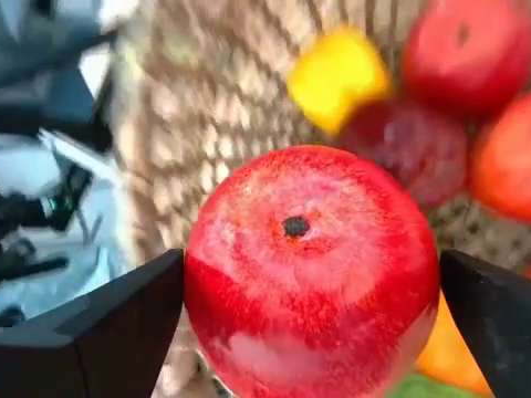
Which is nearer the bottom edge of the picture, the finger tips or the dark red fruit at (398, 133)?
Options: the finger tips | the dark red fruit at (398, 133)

the finger tips

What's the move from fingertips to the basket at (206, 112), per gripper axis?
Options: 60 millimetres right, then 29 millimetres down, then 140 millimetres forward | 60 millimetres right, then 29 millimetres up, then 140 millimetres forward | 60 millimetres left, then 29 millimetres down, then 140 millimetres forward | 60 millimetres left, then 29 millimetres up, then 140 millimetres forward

60 millimetres left, then 29 millimetres up, then 140 millimetres forward

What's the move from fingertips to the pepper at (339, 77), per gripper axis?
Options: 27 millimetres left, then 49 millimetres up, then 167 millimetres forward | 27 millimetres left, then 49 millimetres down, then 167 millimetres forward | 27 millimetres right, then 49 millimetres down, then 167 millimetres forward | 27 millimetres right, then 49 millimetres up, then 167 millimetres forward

27 millimetres right, then 49 millimetres up, then 167 millimetres forward

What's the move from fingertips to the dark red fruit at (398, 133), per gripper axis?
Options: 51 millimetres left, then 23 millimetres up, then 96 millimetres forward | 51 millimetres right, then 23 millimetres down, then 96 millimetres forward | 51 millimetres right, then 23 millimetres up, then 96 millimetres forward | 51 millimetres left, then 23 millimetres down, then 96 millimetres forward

51 millimetres right, then 23 millimetres up, then 96 millimetres forward

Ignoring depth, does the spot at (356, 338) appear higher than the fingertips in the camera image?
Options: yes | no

no

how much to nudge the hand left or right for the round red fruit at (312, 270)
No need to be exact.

4 millimetres left

